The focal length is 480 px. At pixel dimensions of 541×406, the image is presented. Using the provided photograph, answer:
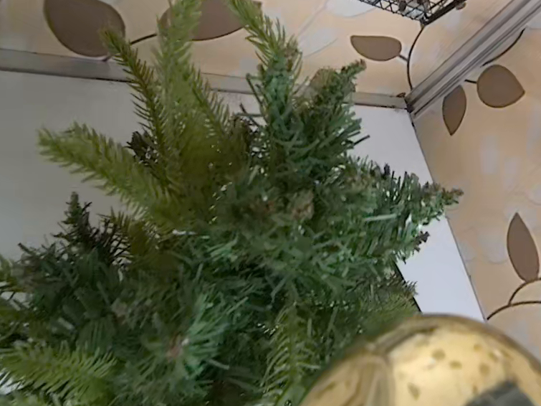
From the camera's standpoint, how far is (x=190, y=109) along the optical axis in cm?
23.3

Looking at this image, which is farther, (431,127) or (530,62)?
(431,127)

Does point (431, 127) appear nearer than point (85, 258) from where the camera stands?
No

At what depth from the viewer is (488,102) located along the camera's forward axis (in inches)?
30.48

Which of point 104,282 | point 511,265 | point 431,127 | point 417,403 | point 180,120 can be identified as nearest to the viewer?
point 417,403

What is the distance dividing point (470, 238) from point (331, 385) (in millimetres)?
828

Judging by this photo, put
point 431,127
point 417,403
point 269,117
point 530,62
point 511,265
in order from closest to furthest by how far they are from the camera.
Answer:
1. point 417,403
2. point 269,117
3. point 530,62
4. point 511,265
5. point 431,127

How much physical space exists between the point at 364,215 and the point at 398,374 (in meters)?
0.124

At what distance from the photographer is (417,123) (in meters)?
0.919

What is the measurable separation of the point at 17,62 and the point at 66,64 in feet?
0.139

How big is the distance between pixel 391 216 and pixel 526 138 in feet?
2.103

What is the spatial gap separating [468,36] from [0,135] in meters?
0.632

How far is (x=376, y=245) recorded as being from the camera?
0.672ft

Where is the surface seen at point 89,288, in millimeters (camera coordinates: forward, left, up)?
(276, 80, -39)

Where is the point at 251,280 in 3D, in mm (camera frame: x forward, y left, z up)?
(222, 6, -31)

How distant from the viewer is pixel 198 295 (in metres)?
0.215

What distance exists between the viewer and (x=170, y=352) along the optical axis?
0.215 metres

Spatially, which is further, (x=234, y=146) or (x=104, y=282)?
(x=104, y=282)

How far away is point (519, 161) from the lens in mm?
726

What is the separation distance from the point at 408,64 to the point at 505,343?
78.3 centimetres

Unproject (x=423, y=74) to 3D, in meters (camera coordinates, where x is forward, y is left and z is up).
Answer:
(0.835, -0.273, 0.219)

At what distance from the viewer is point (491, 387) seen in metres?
0.067

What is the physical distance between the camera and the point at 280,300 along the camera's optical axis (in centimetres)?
23.0
